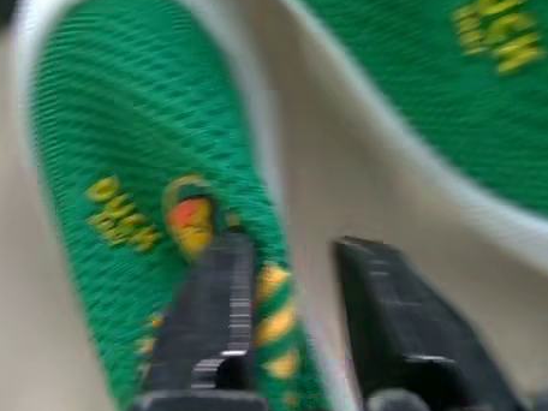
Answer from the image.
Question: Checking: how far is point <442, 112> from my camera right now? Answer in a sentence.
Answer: I'd estimate 11.5 centimeters.

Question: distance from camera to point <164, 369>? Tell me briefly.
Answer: Close to 6.3 centimeters.

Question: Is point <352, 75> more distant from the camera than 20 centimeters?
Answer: nope

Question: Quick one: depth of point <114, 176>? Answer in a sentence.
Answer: I'd estimate 12.1 centimeters.

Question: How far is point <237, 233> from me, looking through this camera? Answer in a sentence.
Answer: It's about 9.7 centimeters away.

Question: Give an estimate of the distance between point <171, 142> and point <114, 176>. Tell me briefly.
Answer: About 2.3 centimeters, straight-line.

